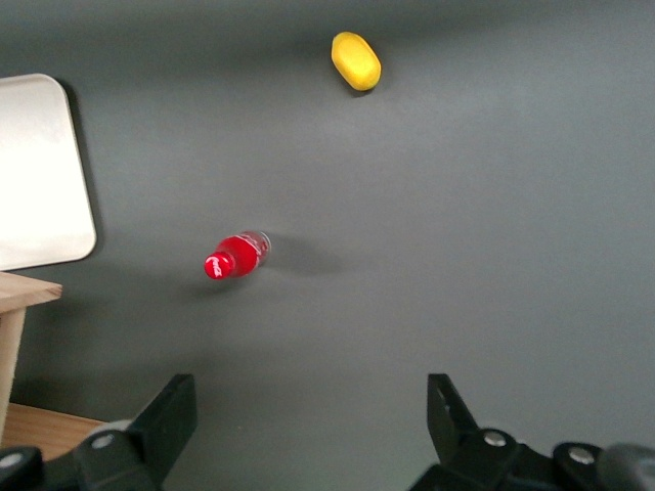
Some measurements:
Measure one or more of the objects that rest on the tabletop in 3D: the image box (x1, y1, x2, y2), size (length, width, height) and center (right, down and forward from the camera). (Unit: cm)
- red bottle: [205, 231, 270, 279]; [4.7, 4.5, 18.7]; [-10.2, 0.5, 50.4] cm
- yellow plastic lemon: [332, 32, 382, 91]; [8.3, 5.1, 3.9]; [3.8, -25.5, 55.3] cm

